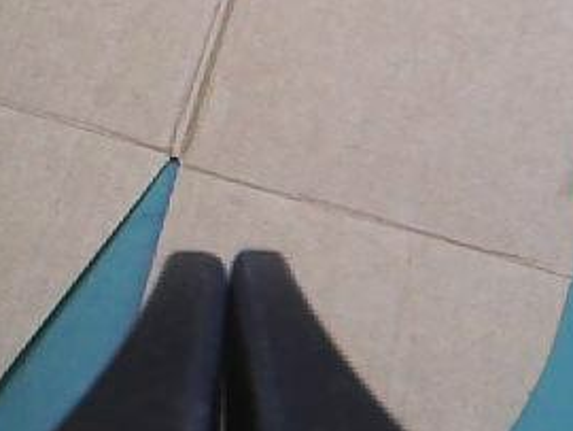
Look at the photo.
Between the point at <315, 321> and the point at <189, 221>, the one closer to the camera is the point at <315, 321>.
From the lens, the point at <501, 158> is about 0.261 m away.
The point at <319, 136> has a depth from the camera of 0.256 m.
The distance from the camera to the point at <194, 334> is 0.099 m.
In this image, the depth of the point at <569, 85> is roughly 0.270 m.
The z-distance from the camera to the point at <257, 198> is 0.249 m.
